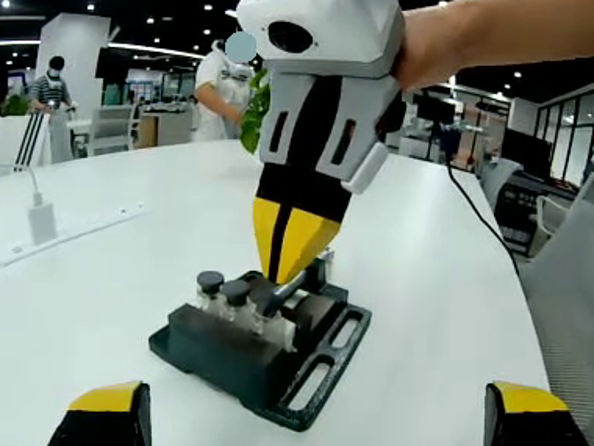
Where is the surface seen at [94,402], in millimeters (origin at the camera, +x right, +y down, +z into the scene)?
(-65, 55, 79)

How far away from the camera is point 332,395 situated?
205 mm

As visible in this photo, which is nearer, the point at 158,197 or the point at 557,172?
the point at 158,197

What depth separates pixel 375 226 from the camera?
22.48 inches

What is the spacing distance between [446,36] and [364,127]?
3.61 inches

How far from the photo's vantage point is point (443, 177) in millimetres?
1349

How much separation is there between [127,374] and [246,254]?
230 mm

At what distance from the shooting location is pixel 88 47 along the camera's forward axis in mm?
4446

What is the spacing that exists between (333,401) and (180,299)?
0.563 feet

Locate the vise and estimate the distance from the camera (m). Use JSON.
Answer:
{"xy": [255, 345], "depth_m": 0.185}

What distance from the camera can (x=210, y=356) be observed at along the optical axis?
0.616 ft

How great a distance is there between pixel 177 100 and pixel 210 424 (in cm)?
667.0

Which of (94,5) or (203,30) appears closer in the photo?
(94,5)

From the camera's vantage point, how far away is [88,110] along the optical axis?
4.821 meters

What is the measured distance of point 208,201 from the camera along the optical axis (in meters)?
0.601

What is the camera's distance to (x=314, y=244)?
0.186m

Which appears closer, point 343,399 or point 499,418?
point 499,418

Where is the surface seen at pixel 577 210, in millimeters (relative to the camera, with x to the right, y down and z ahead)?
(412, -28, 358)
